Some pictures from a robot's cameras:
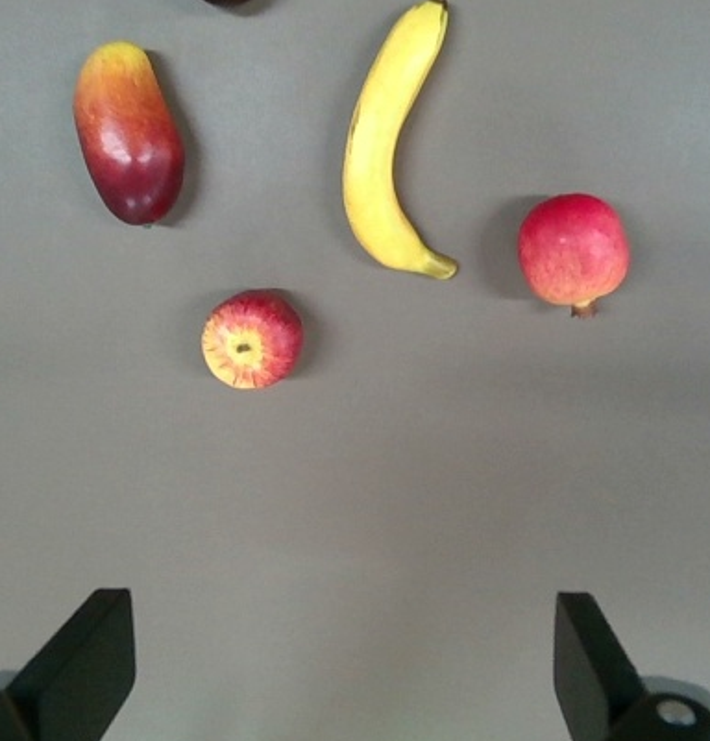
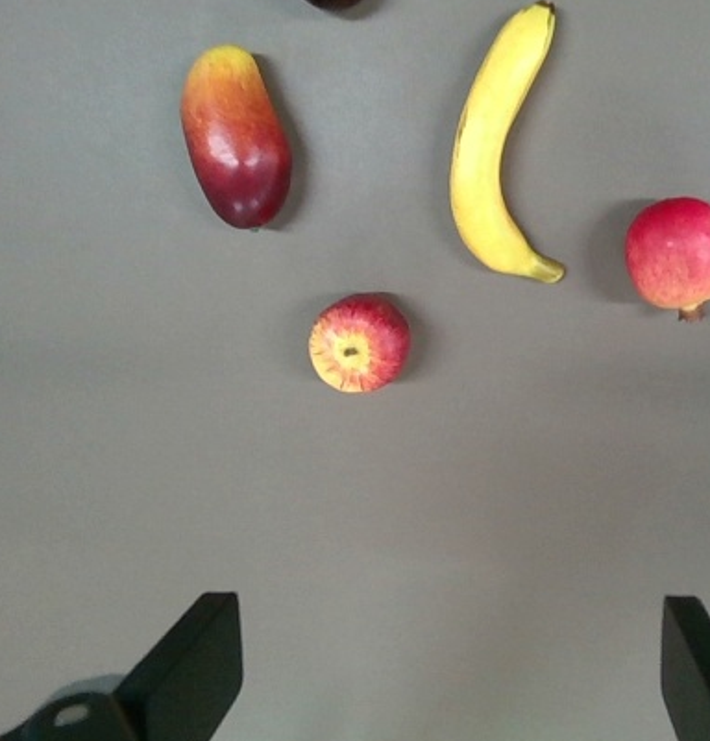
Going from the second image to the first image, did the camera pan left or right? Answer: Right.
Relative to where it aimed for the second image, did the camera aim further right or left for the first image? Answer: Right.
